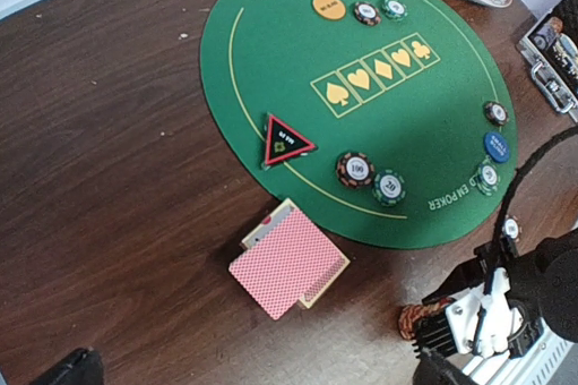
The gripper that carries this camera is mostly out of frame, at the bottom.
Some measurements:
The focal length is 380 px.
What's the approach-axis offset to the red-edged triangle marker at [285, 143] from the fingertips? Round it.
Roughly 0.33 metres.
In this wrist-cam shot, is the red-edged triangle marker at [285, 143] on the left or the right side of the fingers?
Right.
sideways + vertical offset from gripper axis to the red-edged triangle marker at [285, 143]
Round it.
Right: 0.03 metres; down: 0.05 metres.
